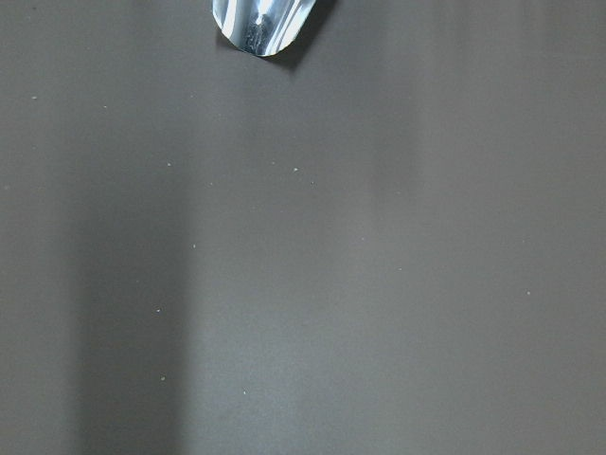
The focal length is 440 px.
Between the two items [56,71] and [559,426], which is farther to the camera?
[559,426]

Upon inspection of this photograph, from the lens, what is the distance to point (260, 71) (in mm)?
358

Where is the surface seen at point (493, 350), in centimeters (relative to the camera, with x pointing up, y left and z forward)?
(-10.5, -16.1, 37.2)

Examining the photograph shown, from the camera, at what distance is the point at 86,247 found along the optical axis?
1.149 feet

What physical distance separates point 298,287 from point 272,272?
0.025 meters

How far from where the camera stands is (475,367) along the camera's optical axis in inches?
14.59

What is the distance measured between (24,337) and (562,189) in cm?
46.2

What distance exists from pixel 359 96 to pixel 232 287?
0.622 feet

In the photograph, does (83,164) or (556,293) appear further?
(556,293)

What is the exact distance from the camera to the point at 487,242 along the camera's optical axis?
0.371 meters

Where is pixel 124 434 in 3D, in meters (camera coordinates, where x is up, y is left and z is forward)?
(-0.168, 0.145, 0.353)

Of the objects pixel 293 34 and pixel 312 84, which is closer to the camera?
pixel 293 34

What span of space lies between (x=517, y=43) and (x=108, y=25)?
339mm

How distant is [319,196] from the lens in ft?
1.188

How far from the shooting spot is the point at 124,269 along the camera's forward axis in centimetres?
35.2

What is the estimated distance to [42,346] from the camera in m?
0.348

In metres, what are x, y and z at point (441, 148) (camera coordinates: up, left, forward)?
(0.065, -0.116, 0.368)

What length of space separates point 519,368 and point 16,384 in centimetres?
41.4

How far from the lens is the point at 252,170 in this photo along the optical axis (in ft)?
1.176

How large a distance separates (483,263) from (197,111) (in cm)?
27.0

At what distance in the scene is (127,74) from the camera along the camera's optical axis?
0.352m
